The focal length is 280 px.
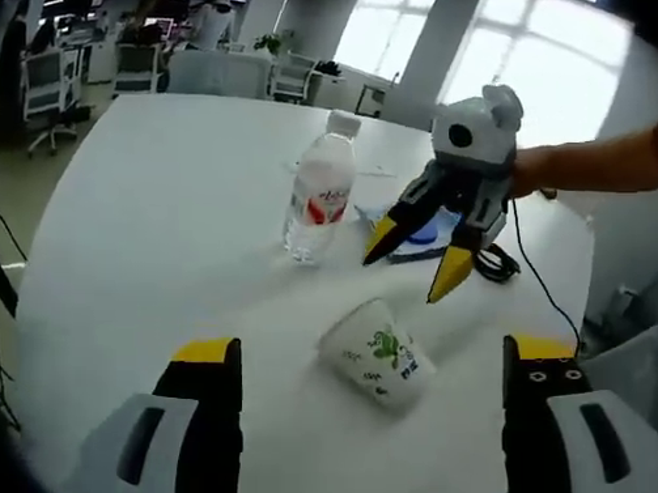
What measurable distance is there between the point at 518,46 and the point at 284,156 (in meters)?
2.808

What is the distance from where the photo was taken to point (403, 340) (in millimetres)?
202

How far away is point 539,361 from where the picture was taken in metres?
0.070

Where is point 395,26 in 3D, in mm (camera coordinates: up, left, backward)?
(3017, -803, -2823)

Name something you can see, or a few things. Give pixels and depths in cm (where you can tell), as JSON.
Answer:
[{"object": "white paper cup", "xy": [378, 355], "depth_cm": 19.2}, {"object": "white table", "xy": [143, 211], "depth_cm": 30.3}, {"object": "black cable", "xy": [501, 262]}, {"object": "clear water bottle", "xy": [319, 190]}]

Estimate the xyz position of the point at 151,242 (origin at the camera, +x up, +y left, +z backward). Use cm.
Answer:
(-0.1, 20.9, -27.3)

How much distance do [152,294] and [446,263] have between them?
26.9cm

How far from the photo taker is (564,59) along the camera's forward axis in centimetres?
133.6

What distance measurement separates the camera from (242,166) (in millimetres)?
472

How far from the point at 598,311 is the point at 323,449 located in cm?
278.2

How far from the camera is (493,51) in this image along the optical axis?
1909mm

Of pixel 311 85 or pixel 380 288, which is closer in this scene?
pixel 380 288

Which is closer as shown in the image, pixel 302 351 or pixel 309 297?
pixel 302 351

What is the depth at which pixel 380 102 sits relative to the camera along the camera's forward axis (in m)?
2.964

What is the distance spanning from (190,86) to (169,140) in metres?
0.566

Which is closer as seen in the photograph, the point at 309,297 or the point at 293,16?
the point at 309,297

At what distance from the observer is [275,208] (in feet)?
1.309

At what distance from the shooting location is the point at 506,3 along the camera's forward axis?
155.1cm
